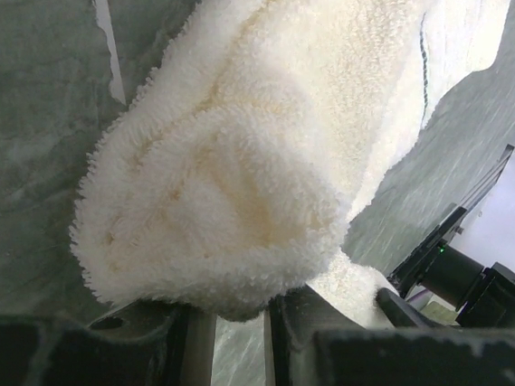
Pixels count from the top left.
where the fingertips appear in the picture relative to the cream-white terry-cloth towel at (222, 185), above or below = below
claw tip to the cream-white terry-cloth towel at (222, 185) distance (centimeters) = 5.8
